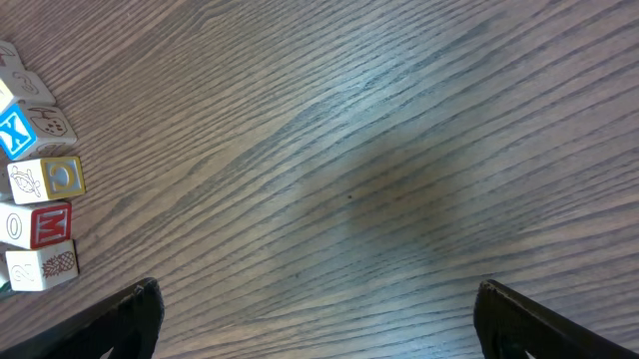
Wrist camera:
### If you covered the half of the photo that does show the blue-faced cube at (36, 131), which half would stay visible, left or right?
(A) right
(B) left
(A)

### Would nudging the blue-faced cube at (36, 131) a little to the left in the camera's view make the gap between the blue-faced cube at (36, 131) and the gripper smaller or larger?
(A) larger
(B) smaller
(A)

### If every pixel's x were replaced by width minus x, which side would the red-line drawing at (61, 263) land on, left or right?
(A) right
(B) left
(A)

